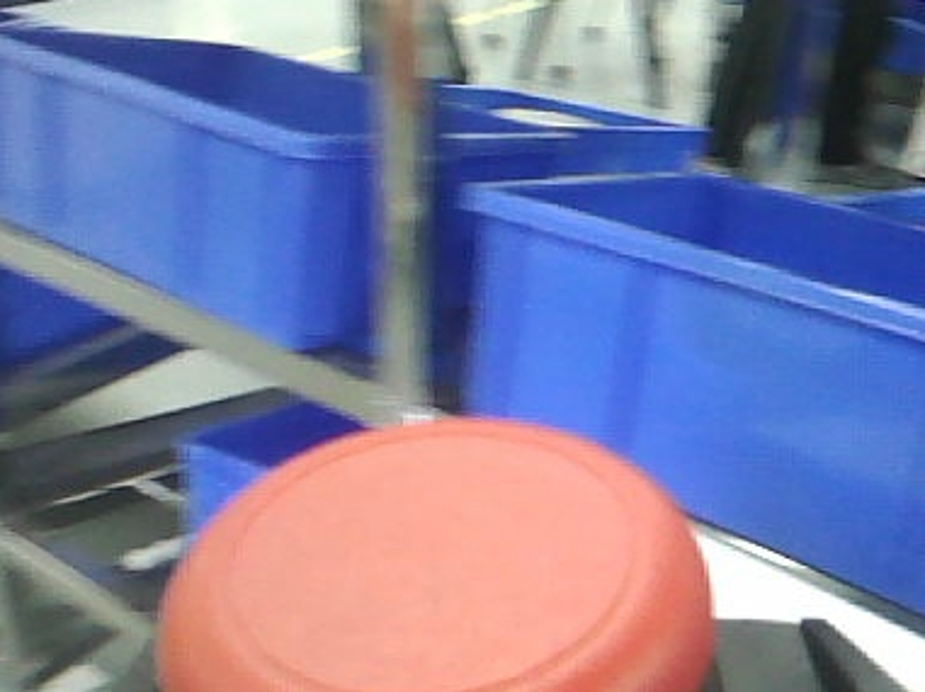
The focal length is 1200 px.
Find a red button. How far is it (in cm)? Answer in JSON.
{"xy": [443, 620], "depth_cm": 8.0}
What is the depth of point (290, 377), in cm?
96.2
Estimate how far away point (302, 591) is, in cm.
8.2
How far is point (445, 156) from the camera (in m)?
0.837
